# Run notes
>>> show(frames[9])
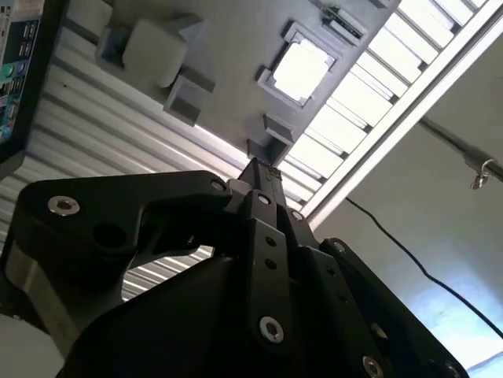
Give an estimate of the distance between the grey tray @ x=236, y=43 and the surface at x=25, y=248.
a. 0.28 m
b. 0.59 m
a. 0.28 m
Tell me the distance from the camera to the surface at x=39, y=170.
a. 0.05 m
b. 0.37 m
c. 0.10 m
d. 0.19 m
b. 0.37 m
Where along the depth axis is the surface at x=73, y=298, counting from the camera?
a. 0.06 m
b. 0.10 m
a. 0.06 m
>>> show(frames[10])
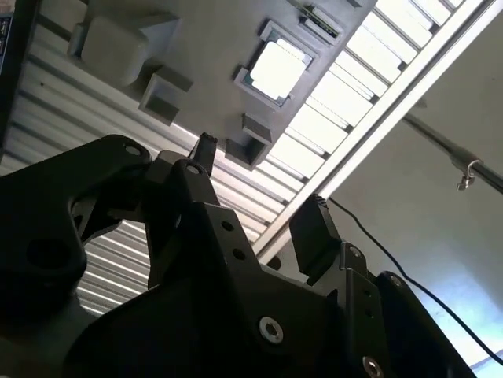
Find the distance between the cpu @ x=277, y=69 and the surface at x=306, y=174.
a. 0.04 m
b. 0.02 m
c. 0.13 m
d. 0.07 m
c. 0.13 m
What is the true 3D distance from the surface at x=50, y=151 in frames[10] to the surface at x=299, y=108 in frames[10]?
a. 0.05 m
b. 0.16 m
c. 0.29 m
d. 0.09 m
c. 0.29 m
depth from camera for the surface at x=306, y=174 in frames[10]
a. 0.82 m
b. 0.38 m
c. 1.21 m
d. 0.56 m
b. 0.38 m
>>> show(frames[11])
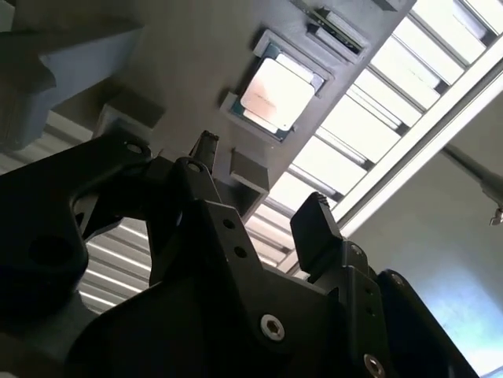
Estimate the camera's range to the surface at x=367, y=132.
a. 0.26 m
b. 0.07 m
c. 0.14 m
a. 0.26 m
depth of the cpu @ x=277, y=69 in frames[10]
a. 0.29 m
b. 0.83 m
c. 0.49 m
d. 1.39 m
a. 0.29 m
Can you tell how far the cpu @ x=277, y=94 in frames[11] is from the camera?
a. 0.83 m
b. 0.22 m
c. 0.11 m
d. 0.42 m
b. 0.22 m
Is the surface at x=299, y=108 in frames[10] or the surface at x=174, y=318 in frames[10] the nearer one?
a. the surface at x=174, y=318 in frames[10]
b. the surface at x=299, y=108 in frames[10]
a. the surface at x=174, y=318 in frames[10]
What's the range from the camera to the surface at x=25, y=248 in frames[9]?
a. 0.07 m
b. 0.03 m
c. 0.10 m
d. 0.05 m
a. 0.07 m
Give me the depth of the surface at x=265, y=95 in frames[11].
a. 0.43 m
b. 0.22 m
b. 0.22 m
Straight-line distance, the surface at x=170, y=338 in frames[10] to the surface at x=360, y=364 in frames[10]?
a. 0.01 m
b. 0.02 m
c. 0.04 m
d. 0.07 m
c. 0.04 m
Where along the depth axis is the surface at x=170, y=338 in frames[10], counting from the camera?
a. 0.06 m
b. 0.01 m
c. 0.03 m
a. 0.06 m
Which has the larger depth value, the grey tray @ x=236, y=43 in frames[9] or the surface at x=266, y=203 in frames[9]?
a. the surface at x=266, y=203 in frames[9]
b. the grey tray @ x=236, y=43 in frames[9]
b. the grey tray @ x=236, y=43 in frames[9]
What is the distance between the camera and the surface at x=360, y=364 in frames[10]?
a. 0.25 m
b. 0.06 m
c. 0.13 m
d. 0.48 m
b. 0.06 m
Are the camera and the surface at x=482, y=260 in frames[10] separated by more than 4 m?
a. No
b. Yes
a. No
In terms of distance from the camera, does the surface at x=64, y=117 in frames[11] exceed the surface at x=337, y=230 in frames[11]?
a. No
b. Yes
b. Yes
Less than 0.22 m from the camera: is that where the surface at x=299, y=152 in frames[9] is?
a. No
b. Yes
a. No
